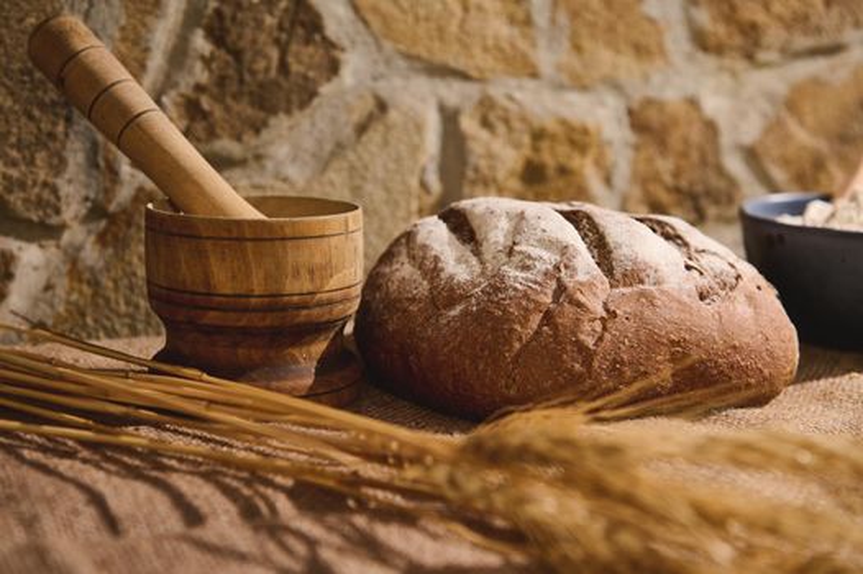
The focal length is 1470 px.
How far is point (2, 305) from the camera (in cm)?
88.8
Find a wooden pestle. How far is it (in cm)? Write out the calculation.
Position in the image: (130, 118)
Opposite edges: (38, 25), (233, 217)
Size in the image = √((233 - 38)² + (217 - 25)²) = 274 px
Physical size ≈ 14.0 cm
Depth = focal length × physical size / size in the image = 1470 × 14.0 / 274 = 75.1 cm
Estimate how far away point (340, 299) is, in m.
0.755
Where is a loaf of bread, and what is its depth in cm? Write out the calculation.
Position in the image: (565, 307)
Opposite edges: (361, 304), (785, 314)
Size in the image = √((785 - 361)² + (314 - 304)²) = 424 px
Physical size ≈ 21.9 cm
Depth = focal length × physical size / size in the image = 1470 × 21.9 / 424 = 75.9 cm
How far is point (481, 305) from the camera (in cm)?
74.6
